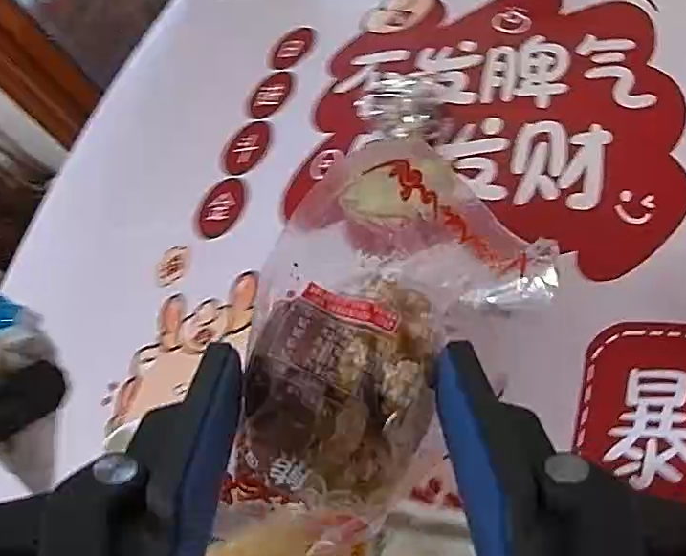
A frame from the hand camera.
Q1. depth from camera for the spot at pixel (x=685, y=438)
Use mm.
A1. About 276 mm.

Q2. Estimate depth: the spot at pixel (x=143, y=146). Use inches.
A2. About 24.2 in.

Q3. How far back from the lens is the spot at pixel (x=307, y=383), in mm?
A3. About 120 mm.

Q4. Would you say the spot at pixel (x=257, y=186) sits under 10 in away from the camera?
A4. No.

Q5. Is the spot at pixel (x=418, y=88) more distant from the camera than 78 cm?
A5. No.

